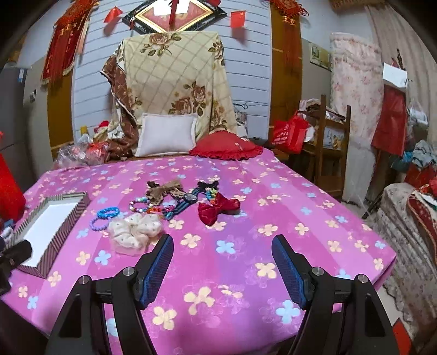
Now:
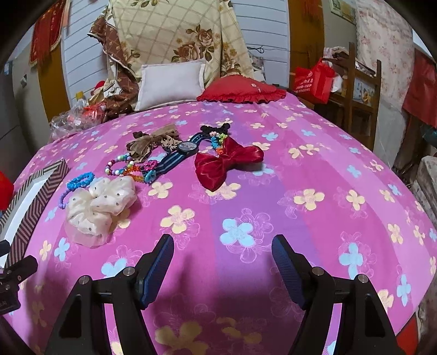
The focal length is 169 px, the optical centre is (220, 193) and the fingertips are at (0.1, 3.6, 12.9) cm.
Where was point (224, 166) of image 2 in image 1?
[216, 211]
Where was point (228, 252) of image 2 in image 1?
[221, 256]
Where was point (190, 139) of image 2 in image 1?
[191, 192]
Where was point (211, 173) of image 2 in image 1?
[209, 215]
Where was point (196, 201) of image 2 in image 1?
[200, 231]
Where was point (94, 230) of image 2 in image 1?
[137, 245]
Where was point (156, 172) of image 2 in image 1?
[172, 213]
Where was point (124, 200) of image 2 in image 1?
[158, 228]
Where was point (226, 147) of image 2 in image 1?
[217, 199]
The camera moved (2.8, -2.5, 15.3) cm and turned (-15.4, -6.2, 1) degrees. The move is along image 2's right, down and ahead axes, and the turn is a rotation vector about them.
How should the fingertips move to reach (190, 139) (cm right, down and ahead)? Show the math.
Same point in image 1: (191, 192)
Lens distortion: too large to triangulate
Depth ≈ 32.3 cm
Right of the camera ≈ -6.0 cm
Down from the camera ≈ -10.9 cm
Offset = (right, down, depth) - fingertips = (-6.0, -10.9, 32.3) - (0.1, 3.6, 12.9) = (-6.1, -14.5, 19.4) cm
Between the fingers? no
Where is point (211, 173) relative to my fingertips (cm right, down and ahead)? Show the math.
Same point in image 1: (209, 215)
Lens distortion: small
Without the rotation = (209, 215) rotated by (15.4, 6.2, -1) degrees = (227, 169)
Parallax in x = 227 - 211 = 16 px
Pixels from centre = 227 - 220 = 7 px
Depth = (focal length × move right - pixels from centre × move ahead) / parallax = (169 × 2.8 - 7 × 15.3) / 16 = (473.2 - 107.1) / 16 = 366.1 / 16 = 22.9 cm
Right of the camera = (x - centre x) × depth / focal length = (211 - 220) × 22.9 / 169 = -1.2 cm
Down from the camera = (y - centre y) × depth / focal length = (173 - 193) × 22.9 / 169 = -2.7 cm
Offset = (right, down, depth) - fingertips = (-1.2, -2.7, 22.9) - (0.1, 3.6, 12.9) = (-1.3, -6.3, 10.0) cm
Between the fingers? no
